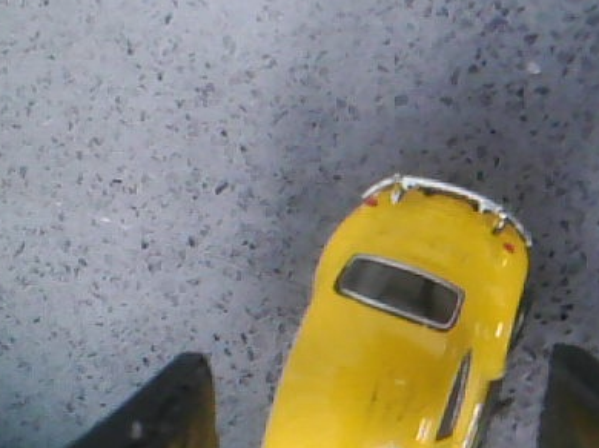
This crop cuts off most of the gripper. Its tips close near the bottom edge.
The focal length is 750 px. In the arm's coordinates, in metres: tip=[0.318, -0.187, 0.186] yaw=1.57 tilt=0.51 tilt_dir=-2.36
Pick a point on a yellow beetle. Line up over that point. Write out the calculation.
Yellow beetle: pixel (412, 321)
Going straight down, the gripper lands at: (414, 404)
Gap right in the image ≈ -0.002 m
Gap up in the image ≈ 0.015 m
Image right, in the arm's axes = (cos(yaw), sin(yaw)) = (cos(1.57), sin(1.57)) = (0.001, 1.000)
Image up, in the arm's axes = (-sin(yaw), cos(yaw)) = (-1.000, 0.001)
Move = gap right · image right + gap up · image up = -0.002 · (0.001, 1.000) + 0.015 · (-1.000, 0.001) = (-0.015, -0.002) m
New position = tip + move = (0.318, -0.187) + (-0.015, -0.002) = (0.303, -0.189) m
Length of the move = √((-0.015)² + (-0.002)²) = 0.015 m
Lined up already (within 0.02 m)? 0.015 < 0.02, so yes
